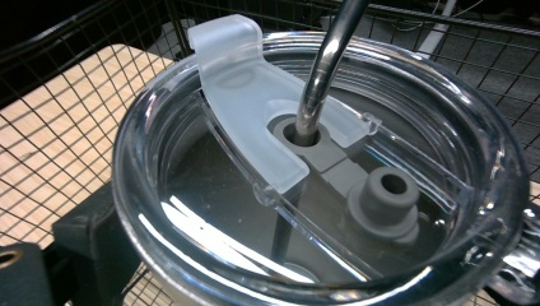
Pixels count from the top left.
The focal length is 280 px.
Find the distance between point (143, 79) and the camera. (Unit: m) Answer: 0.40 meters.
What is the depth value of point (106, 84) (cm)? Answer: 40 centimeters.
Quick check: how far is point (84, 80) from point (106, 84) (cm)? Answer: 4 centimeters.
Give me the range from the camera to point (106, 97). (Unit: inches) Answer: 15 inches.
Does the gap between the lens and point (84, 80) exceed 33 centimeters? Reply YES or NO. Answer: YES.
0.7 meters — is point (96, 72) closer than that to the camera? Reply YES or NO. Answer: YES.
